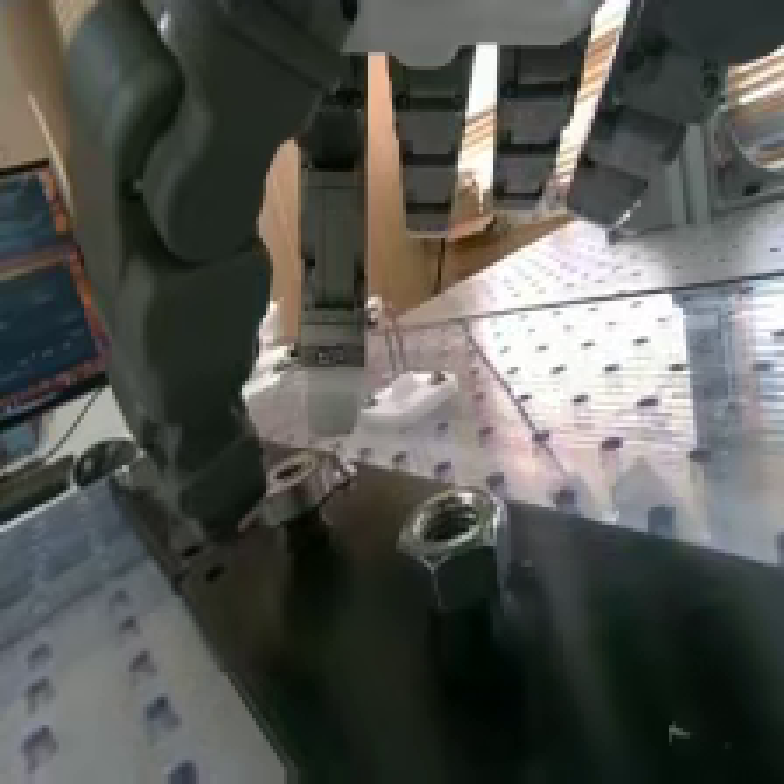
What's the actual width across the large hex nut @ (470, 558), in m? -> 0.017 m
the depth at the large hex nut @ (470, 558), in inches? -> 3.2 in
